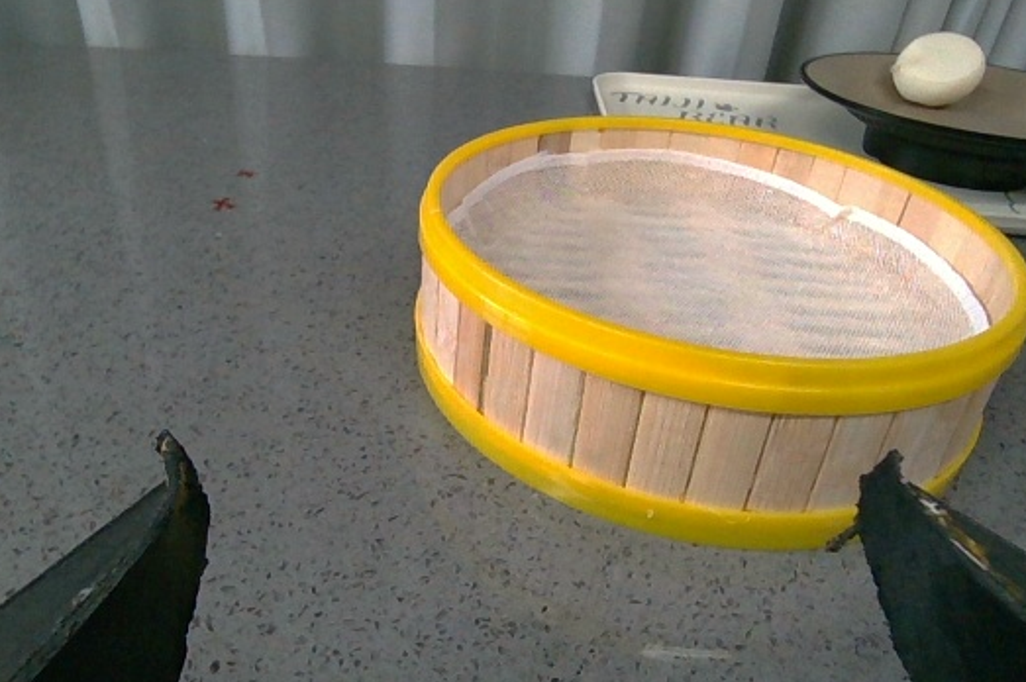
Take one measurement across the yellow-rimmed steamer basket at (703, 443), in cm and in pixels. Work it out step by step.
Physical span ≈ 18.1 cm
Edges: (423, 261), (986, 401)
Span in the image = sqrt((986 - 423)^2 + (401 - 261)^2) = 580 px
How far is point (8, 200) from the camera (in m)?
0.431
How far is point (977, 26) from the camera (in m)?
0.671
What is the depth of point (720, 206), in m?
0.381
